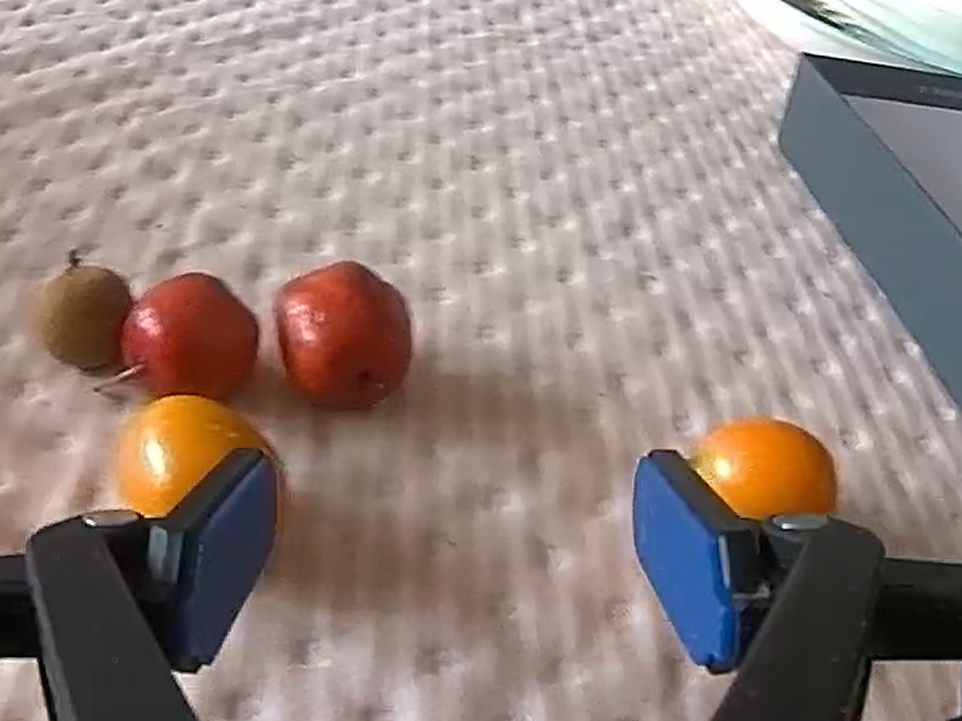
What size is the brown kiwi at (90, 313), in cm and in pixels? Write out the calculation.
Real span ≈ 2.5 cm
Edges: (64, 364), (112, 272)
Span in pixels = √((112 − 64)² + (364 − 272)²) = 104 px
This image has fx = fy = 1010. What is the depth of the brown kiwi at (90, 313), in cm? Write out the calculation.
Distance = focal length × real span / span in pixels = 1010 × 2.5 / 104 = 24.3 cm
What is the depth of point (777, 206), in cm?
36.9
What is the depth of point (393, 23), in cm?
45.5
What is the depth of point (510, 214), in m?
0.333
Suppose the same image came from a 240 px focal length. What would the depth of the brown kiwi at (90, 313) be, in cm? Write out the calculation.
Distance = focal length × real span / span in pixels = 240 × 2.5 / 104 = 5.8 cm
